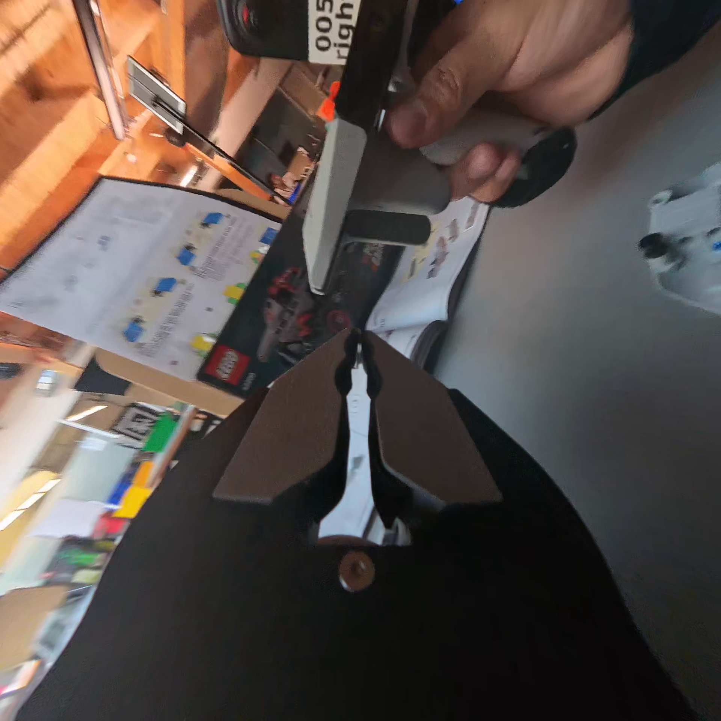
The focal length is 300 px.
Along the camera's viewing axis, the point at [486, 373] is 0.19 m out.
Going straight from the point at [190, 34] to the point at [233, 495] covers 6.04 m.
The estimated depth of the point at [2, 186] from the camera is 3.08 m.
The camera is separated from the point at [195, 267] by 0.45 m.
The point at [190, 34] appears at a camera distance of 3.85 m.
From the viewpoint of this photo, the point at [69, 532] is 4.37 m away.
The point at [31, 408] has a depth from the camera of 4.44 m.
